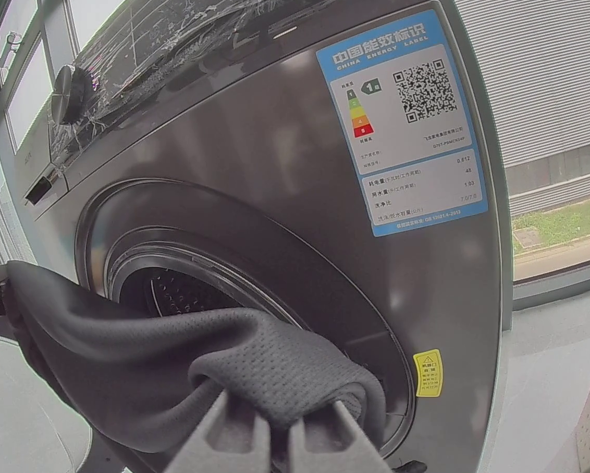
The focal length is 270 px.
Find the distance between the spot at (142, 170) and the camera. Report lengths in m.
0.198 m or so.
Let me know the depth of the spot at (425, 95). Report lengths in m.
It's roughly 0.118 m from the lens.
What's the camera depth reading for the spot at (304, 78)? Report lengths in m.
0.132 m from the camera.
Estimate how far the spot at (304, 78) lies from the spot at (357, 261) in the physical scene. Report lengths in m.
0.112 m
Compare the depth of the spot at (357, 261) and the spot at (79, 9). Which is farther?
Probably the spot at (79, 9).
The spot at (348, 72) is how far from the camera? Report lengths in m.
It's roughly 0.124 m from the lens.
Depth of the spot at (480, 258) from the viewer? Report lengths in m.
Maybe 0.142 m.
